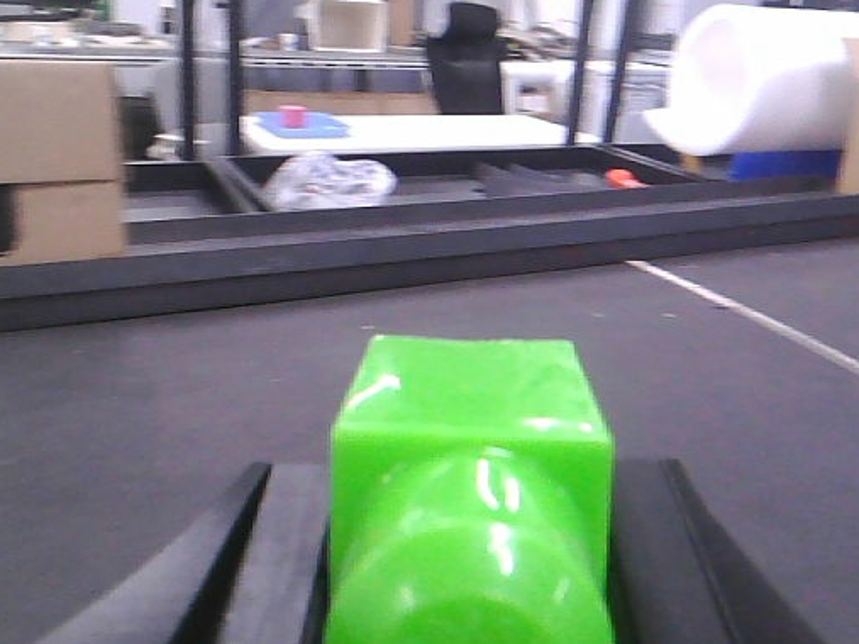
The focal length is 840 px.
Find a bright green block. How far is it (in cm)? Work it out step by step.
Location: (471, 443)
Edges: (331, 529), (607, 529)
Span in the image = 607 − 331 = 276 px
Physical span ≈ 3.4 cm
Distance from the camera = focal length × physical span / span in the image = 840 × 3.4 / 276 = 10.3 cm
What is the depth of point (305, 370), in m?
0.893
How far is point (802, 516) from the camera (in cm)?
70.4
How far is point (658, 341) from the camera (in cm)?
102.9
